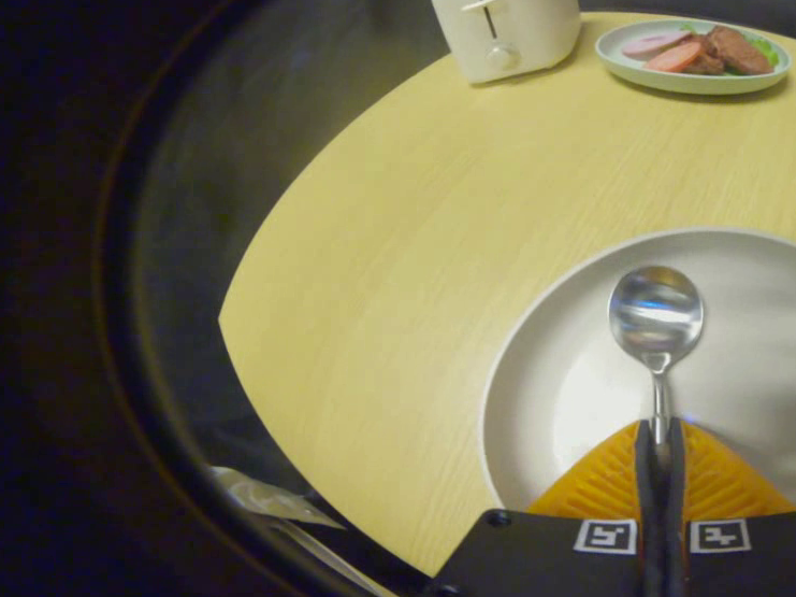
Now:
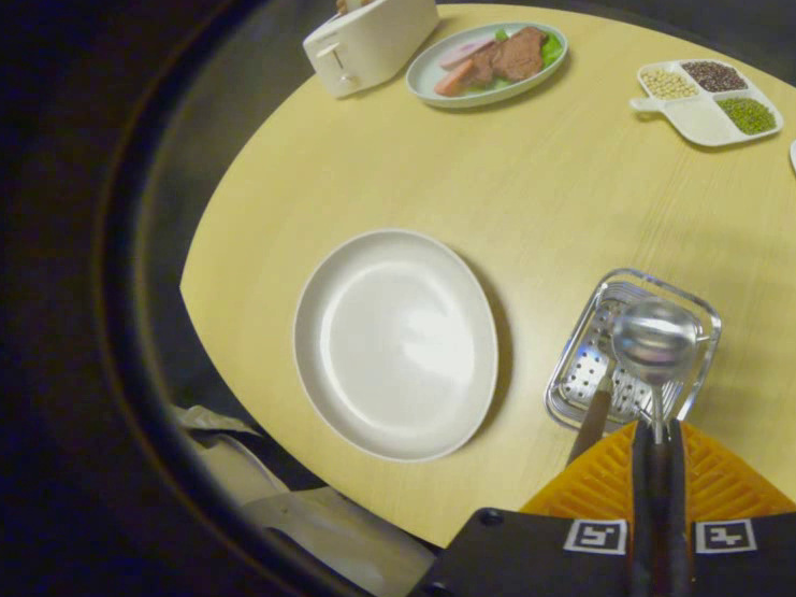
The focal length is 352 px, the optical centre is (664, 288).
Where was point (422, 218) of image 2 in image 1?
[714, 217]
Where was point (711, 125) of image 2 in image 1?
out of view
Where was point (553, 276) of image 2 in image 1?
out of view
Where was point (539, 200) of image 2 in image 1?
out of view
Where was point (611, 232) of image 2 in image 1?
out of view
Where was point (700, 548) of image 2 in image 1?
on the gripper
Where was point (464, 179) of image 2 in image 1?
[755, 172]
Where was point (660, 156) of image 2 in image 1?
out of view
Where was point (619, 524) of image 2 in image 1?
on the gripper
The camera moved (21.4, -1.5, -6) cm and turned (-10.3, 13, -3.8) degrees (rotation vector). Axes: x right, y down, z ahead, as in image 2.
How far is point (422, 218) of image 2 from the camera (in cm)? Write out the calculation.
In image 1: (714, 217)
Lens distortion: too large to triangulate
Depth by eye ≈ 26.7 cm
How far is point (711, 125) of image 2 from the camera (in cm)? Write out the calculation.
In image 1: out of view, so can't triangulate
Depth by eye ≈ 35.0 cm
